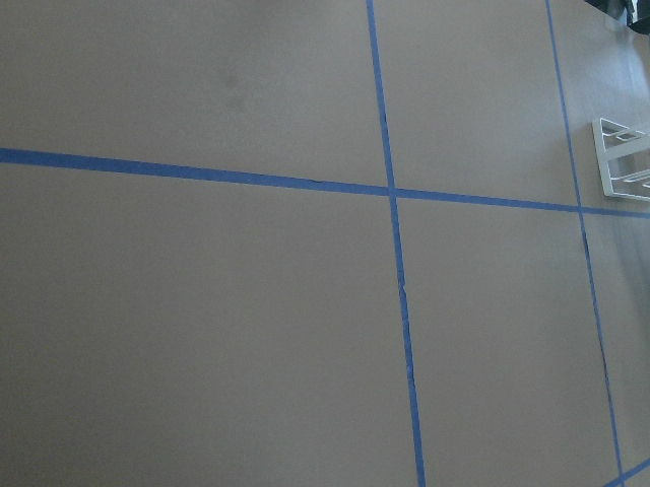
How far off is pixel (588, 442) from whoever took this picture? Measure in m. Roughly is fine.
Relative to the camera, pixel (588, 442) sits at a depth of 0.64 metres.
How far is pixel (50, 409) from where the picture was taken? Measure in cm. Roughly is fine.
Pixel (50, 409) appears at a camera distance of 30 centimetres.
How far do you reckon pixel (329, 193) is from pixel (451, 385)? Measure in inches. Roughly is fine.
In the real scene, pixel (329, 193) and pixel (451, 385) are separated by 10 inches, point to point.
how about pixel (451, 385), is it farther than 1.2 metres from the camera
nope
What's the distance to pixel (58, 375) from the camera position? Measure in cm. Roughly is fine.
In this image, the depth of pixel (58, 375) is roughly 31 centimetres.
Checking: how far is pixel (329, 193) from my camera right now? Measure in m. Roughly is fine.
The z-distance from the camera to pixel (329, 193) is 0.46 metres.
